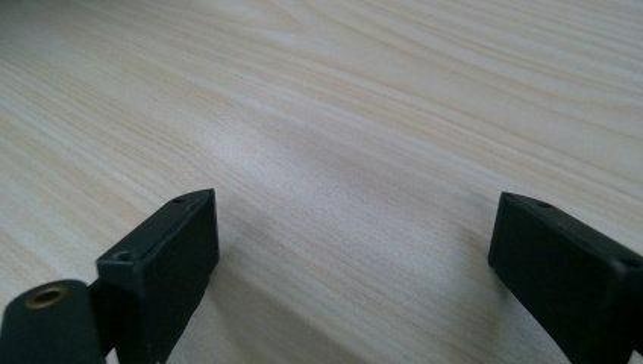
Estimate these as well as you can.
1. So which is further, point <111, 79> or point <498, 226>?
point <111, 79>
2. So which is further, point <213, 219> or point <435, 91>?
point <435, 91>
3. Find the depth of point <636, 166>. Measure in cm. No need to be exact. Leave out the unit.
12
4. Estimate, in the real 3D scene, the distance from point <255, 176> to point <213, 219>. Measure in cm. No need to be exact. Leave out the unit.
4
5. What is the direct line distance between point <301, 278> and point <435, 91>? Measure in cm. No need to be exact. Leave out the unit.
9
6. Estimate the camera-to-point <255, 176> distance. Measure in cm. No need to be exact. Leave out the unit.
12
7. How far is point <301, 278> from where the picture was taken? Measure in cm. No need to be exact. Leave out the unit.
10
